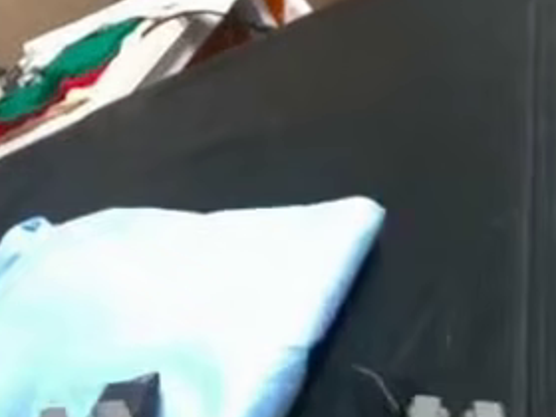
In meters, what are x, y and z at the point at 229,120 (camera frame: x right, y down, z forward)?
(-0.040, -0.071, 0.532)

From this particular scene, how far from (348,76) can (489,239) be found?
229 mm

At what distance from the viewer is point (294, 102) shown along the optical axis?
49.4 centimetres

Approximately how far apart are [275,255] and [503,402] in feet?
0.39

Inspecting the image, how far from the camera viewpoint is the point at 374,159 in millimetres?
376

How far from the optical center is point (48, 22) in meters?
2.21

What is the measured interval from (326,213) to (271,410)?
109 millimetres

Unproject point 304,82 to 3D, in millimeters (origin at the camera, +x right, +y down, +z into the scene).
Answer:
(20, -97, 515)

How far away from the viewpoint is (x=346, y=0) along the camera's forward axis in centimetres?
60.4

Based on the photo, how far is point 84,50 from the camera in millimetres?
936

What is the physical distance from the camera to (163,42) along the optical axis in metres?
0.95

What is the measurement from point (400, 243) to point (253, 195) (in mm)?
131

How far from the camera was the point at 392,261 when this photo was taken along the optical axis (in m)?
0.30

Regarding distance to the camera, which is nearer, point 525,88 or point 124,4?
point 525,88

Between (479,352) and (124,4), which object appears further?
(124,4)

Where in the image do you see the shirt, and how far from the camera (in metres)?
(167, 306), 0.289 metres

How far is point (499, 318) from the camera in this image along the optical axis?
0.25 metres
